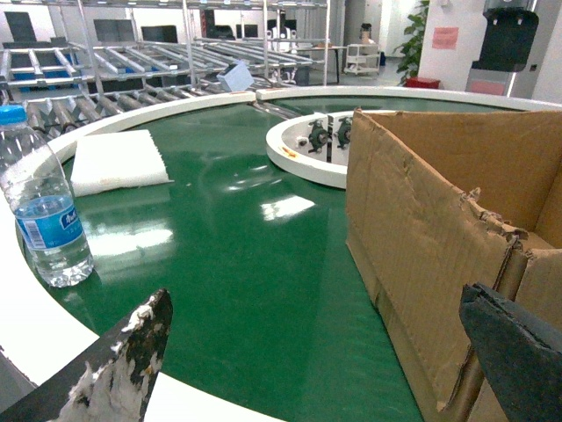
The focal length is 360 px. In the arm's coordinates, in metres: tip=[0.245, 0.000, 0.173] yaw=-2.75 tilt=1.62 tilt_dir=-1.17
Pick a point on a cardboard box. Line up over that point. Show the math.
Cardboard box: at (421, 229)
Spot straight below the gripper: below the image
Offset right in the image ≈ 0.091 m
Offset up in the image ≈ 0.158 m
Image right, in the arm's axes = (cos(yaw), sin(yaw)) = (cos(-2.75), sin(-2.75)) = (-0.924, -0.382)
Image up, in the arm's axes = (-sin(yaw), cos(yaw)) = (0.382, -0.924)
Move = offset right × image right + offset up × image up = 0.091 × (-0.924, -0.382) + 0.158 × (0.382, -0.924) = (-0.024, -0.181) m
New position = tip + move = (0.245, 0.000) + (-0.024, -0.181) = (0.221, -0.181) m
Distance to move = √((-0.024)² + (-0.181)²) = 0.183 m
Lined up before the move (within 0.02 m)? 0.183 ≥ 0.02, so no
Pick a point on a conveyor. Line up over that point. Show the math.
Conveyor: at (237, 256)
Spot straight below the gripper: below the image
Offset right in the image ≈ -0.085 m
Offset up in the image ≈ 0.350 m
Image right, in the arm's axes = (cos(yaw), sin(yaw)) = (cos(-2.75), sin(-2.75)) = (-0.924, -0.382)
Image up, in the arm's axes = (-sin(yaw), cos(yaw)) = (0.382, -0.924)
Move = offset right × image right + offset up × image up = -0.085 × (-0.924, -0.382) + 0.350 × (0.382, -0.924) = (0.212, -0.291) m
New position = tip + move = (0.245, 0.000) + (0.212, -0.291) = (0.457, -0.291) m
Distance to move = √(0.212² + (-0.291)²) = 0.360 m
Lined up before the move (within 0.02 m)? 0.360 ≥ 0.02, so no
